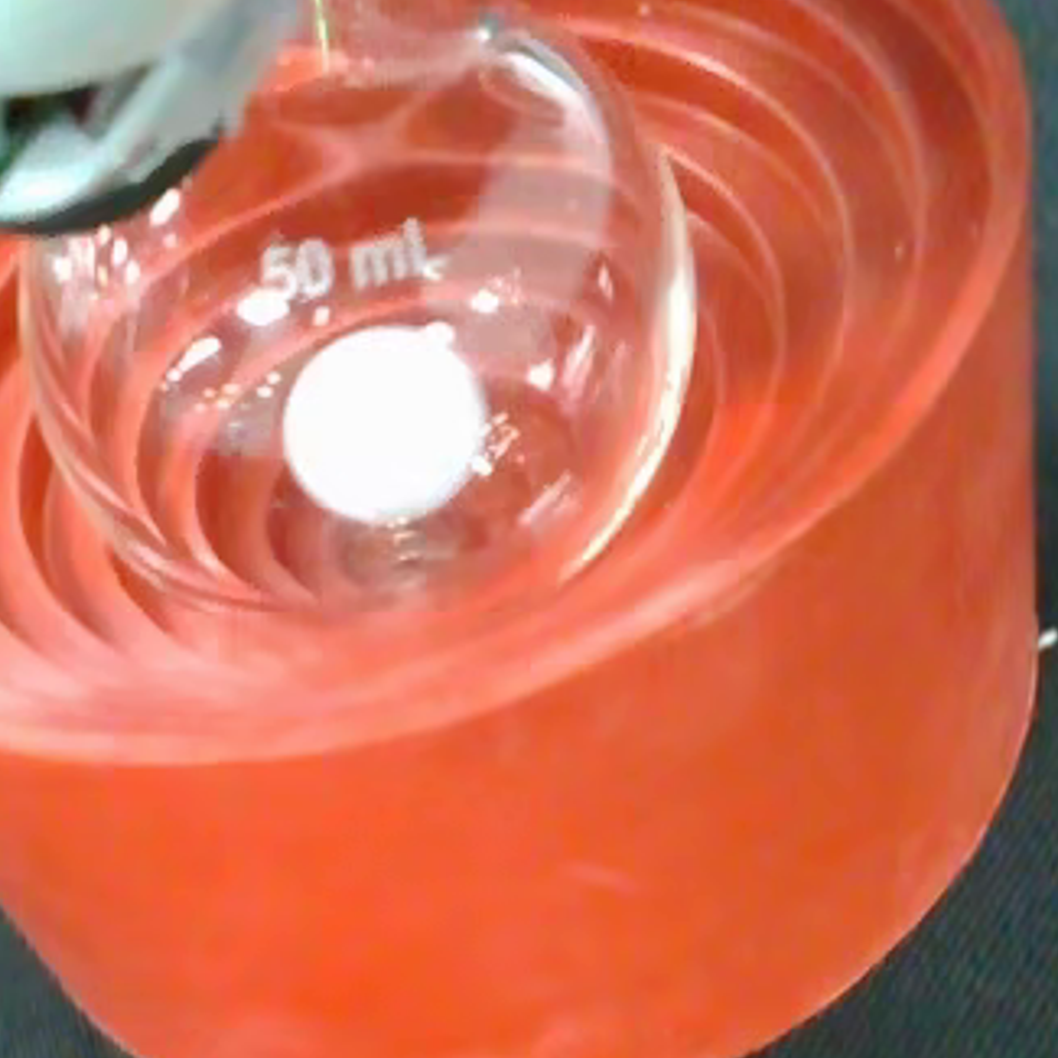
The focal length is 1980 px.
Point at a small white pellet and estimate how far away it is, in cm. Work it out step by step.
Location: (385, 421)
Edge pixels: (295, 471), (476, 381)
Apparent size = sqrt((476 - 295)^2 + (471 - 381)^2) = 202 px
Physical size: about 1.3 cm
Depth = focal length * physical size / apparent size = 1980 * 1.3 / 202 = 12.7 cm
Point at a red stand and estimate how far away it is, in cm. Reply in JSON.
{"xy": [421, 805], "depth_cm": 11.8}
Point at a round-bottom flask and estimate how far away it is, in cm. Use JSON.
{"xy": [372, 297], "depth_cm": 13.4}
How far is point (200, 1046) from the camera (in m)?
0.15
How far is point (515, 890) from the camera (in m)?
0.12
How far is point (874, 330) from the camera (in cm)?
12.9
